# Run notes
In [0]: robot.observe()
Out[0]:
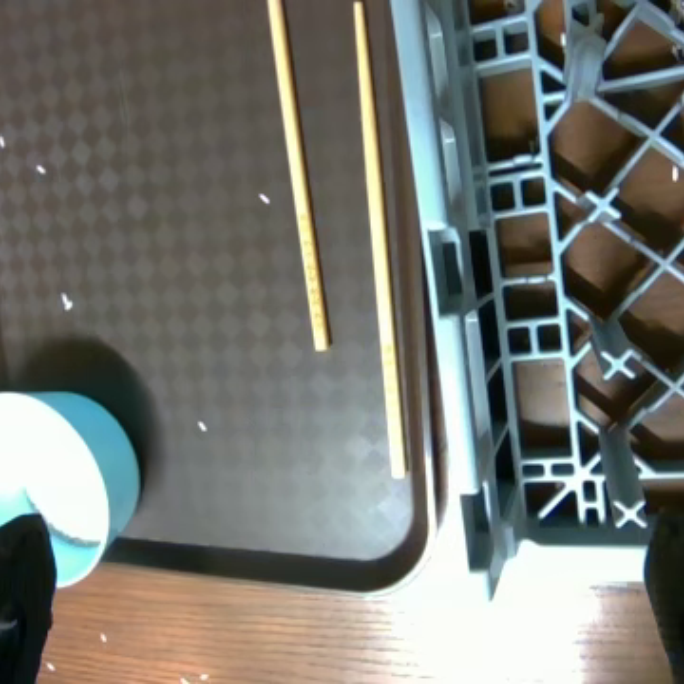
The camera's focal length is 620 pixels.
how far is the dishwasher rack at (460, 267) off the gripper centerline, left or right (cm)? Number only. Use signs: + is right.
3.8

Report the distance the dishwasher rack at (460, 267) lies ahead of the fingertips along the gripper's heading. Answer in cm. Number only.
14.8

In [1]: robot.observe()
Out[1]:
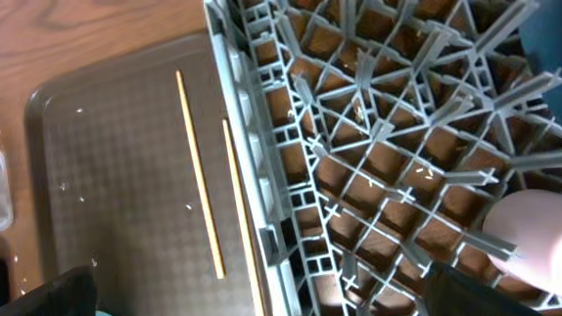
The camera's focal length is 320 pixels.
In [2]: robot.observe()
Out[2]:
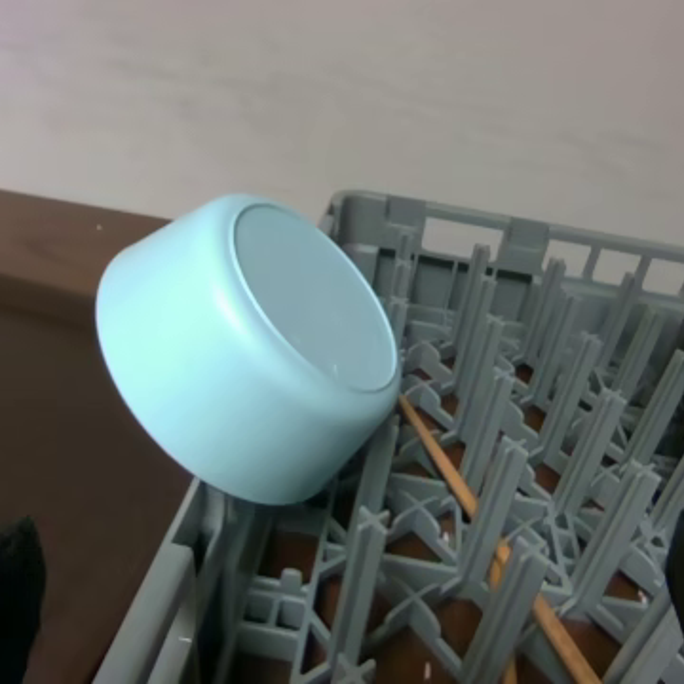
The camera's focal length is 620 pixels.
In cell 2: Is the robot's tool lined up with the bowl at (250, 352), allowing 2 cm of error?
No

